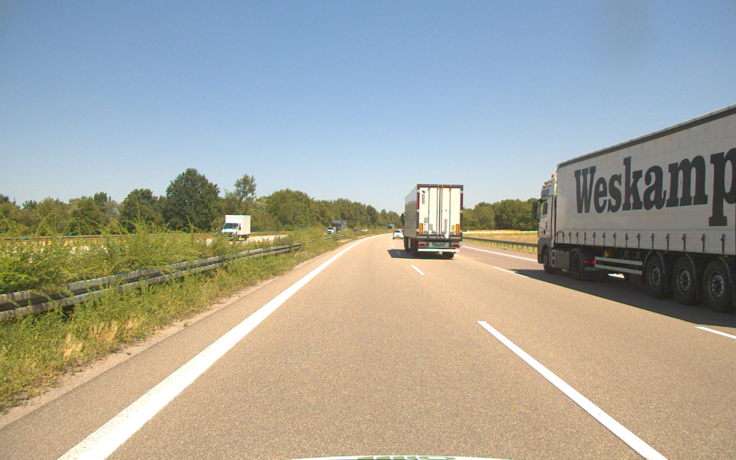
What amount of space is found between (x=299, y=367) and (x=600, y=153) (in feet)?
49.2

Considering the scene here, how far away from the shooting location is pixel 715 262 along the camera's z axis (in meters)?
13.1

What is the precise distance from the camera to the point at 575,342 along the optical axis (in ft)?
28.4

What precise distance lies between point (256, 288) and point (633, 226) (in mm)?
10190

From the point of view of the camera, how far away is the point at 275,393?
5.78m

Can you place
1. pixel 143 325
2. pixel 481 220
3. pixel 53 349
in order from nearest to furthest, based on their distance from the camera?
1. pixel 53 349
2. pixel 143 325
3. pixel 481 220

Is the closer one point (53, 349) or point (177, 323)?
point (53, 349)

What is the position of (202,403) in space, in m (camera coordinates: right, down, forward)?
(-1.51, 1.49, 5.46)

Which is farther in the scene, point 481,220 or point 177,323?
point 481,220

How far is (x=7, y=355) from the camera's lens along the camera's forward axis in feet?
20.3

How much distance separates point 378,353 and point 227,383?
212cm

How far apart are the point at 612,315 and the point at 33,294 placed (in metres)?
9.59

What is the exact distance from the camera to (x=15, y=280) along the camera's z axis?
7306 mm

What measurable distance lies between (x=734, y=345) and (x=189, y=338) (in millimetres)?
7611

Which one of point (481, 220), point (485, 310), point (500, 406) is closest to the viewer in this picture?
point (500, 406)

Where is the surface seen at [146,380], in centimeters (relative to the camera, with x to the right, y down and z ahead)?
(-228, 148, 622)

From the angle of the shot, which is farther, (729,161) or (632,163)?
(632,163)

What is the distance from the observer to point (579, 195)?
829 inches

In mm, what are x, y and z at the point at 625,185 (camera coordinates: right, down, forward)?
(7140, -1100, 17614)

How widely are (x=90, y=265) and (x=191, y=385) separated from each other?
4.65 meters

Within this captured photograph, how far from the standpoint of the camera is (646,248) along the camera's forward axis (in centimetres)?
1700

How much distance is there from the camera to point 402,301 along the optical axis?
43.7ft

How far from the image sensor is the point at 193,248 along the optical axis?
14767 millimetres
